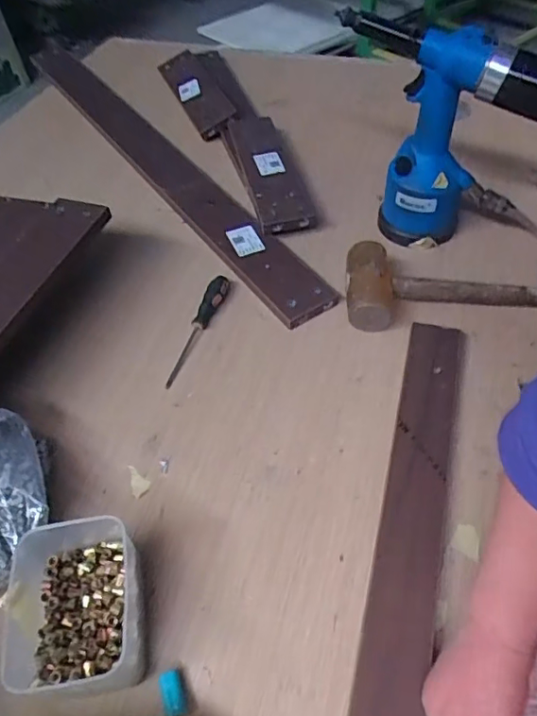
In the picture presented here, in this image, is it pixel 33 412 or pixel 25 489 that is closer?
pixel 25 489

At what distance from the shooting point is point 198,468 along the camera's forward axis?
0.59m

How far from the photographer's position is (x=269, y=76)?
1.04 metres

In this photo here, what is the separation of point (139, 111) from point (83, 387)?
0.69 meters

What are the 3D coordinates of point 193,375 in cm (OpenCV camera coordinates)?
(-9.5, 2.2, 67.1)

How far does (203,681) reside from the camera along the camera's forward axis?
0.46 m

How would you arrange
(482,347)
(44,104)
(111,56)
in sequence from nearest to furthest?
(482,347), (44,104), (111,56)

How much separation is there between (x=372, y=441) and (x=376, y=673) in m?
0.22

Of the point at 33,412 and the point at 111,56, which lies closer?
the point at 33,412

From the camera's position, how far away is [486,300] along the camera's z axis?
0.71m

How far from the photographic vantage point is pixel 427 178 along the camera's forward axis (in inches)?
28.82

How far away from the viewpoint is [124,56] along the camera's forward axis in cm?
126.8

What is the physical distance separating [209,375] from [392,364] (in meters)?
0.23

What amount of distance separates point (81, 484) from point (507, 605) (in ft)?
1.41

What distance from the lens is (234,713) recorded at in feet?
1.46

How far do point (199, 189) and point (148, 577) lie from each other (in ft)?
2.01

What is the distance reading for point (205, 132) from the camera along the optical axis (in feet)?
3.32

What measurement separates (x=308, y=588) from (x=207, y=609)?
0.10 meters

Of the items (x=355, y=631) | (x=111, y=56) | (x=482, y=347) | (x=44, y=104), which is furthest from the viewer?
(x=111, y=56)

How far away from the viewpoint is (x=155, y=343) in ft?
2.41

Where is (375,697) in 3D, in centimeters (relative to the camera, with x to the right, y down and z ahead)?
(9.0, 28.4, 44.6)

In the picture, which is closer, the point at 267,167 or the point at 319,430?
the point at 319,430

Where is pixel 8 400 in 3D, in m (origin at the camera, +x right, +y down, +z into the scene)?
(-0.311, 0.052, 0.640)
